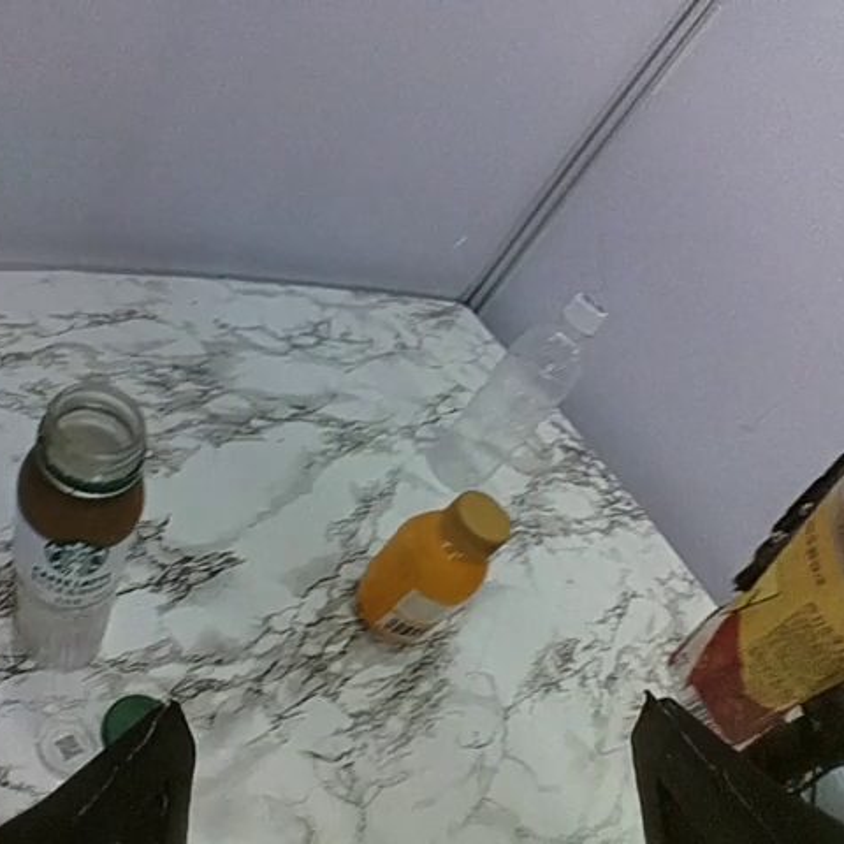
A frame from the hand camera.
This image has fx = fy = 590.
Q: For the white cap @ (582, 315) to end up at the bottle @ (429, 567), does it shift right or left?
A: Left.
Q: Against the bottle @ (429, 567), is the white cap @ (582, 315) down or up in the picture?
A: Up.
